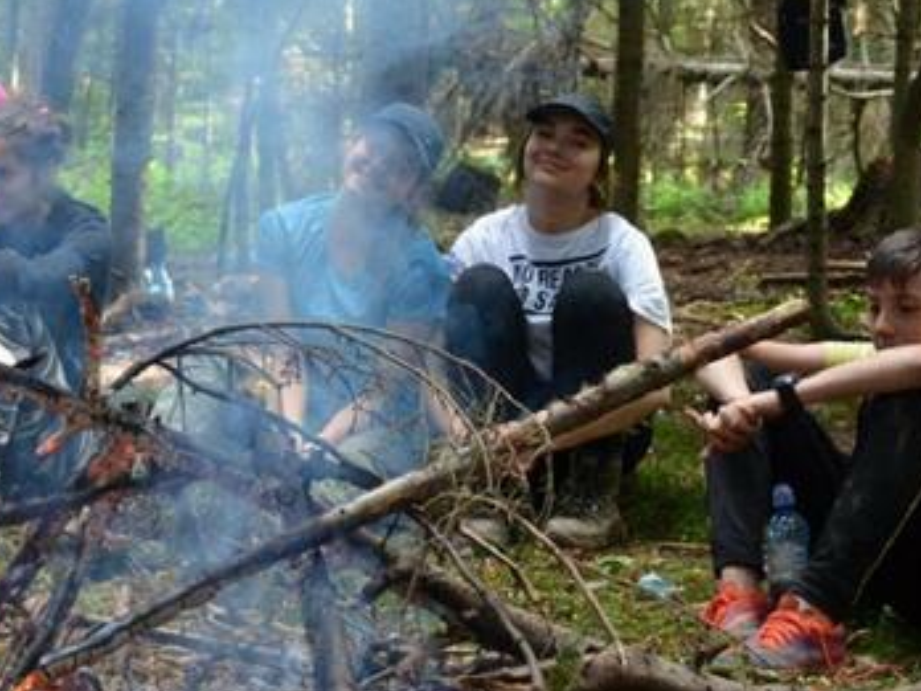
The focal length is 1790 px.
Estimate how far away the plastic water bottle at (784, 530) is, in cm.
459.8
